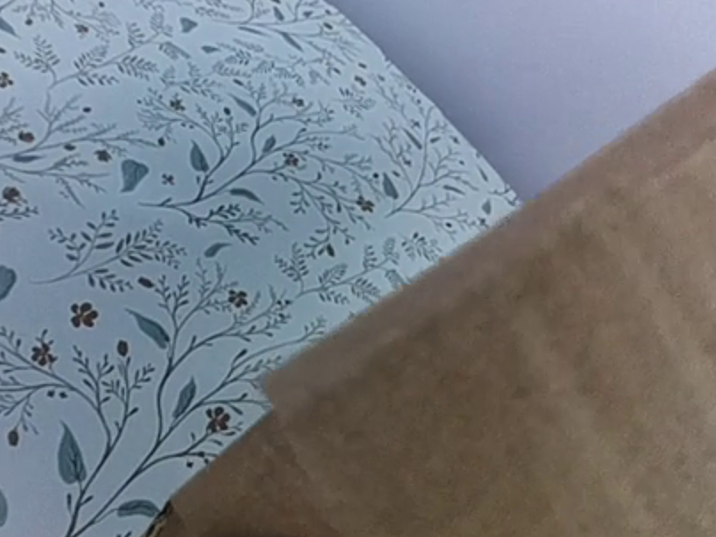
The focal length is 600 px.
Input: How far is the spot at <144, 16> from me, looking through this camera?
Output: 510 mm
Input: the spot at <148, 349> or the spot at <86, 13> nearer to camera
Output: the spot at <148, 349>
Input: How much distance separates the camera from the spot at <279, 251>?
Output: 434 mm
